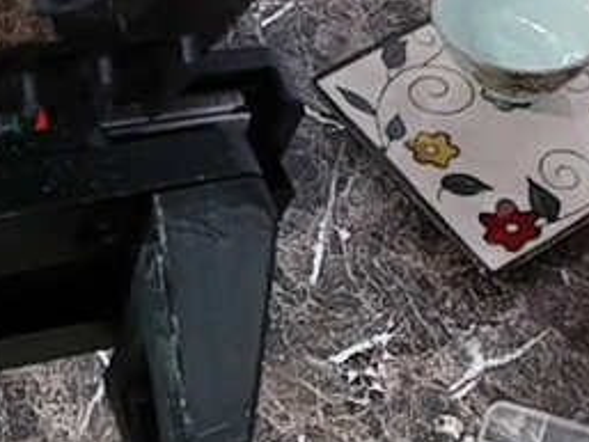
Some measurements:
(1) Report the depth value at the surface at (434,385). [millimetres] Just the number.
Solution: 430
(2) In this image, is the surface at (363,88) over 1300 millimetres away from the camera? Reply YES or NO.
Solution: NO
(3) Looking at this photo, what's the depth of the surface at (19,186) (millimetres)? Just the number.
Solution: 108
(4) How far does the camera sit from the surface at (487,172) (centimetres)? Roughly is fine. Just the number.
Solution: 51
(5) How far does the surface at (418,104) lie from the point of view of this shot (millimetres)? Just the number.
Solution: 550
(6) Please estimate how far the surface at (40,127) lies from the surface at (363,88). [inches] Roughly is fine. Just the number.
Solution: 18
